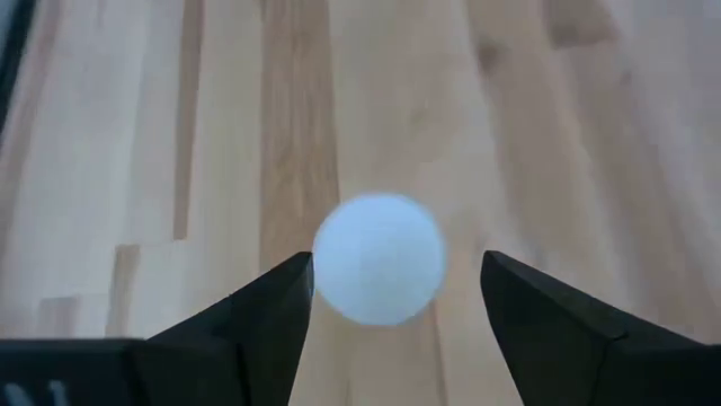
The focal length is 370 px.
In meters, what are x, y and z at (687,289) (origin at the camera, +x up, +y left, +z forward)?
(-0.039, -0.148, 0.165)

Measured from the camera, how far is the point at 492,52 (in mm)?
219

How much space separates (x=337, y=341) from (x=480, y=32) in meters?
0.20

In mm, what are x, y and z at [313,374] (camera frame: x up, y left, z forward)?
(-83, 25, 177)

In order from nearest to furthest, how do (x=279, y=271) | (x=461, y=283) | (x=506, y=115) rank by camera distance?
(x=279, y=271) < (x=461, y=283) < (x=506, y=115)

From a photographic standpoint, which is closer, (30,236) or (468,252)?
(468,252)

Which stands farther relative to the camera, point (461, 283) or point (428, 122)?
point (428, 122)

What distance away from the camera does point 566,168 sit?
19.1 centimetres

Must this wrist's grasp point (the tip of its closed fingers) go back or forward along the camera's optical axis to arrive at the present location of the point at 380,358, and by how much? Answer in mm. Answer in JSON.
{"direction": "forward", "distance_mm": 66}

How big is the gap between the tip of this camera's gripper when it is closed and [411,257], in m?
0.01

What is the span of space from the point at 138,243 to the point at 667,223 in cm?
28.4

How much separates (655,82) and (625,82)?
1.5 cm

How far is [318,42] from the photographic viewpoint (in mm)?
241

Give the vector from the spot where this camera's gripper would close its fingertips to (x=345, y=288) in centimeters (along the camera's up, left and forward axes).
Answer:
(-0.9, 1.7, 1.1)

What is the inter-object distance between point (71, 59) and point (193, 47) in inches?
3.90

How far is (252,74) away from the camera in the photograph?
0.788ft

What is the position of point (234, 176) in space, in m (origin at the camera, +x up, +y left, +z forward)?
(0.017, 0.078, 0.218)

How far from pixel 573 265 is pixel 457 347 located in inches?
2.72

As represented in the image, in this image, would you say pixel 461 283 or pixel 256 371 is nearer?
pixel 256 371

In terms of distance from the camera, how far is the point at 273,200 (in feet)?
0.69

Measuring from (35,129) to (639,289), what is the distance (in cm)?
38.0

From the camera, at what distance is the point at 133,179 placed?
0.23 metres

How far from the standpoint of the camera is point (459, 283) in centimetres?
18.1

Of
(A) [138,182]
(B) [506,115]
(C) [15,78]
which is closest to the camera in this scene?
(B) [506,115]

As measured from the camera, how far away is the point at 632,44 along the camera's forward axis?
20.8cm

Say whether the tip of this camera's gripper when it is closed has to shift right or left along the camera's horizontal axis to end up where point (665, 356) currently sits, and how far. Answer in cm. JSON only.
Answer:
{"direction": "right", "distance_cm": 3.0}

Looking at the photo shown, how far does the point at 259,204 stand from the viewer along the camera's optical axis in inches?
8.25
